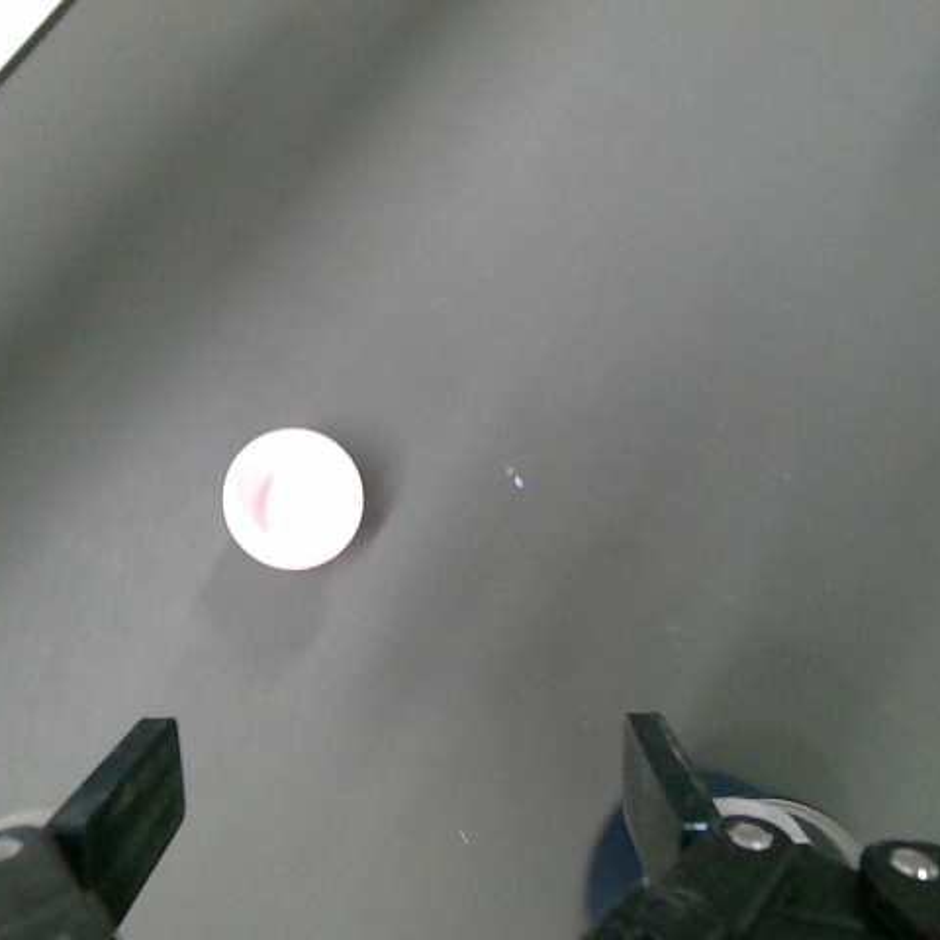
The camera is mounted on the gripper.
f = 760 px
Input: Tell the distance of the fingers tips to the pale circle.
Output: 13.3 inches
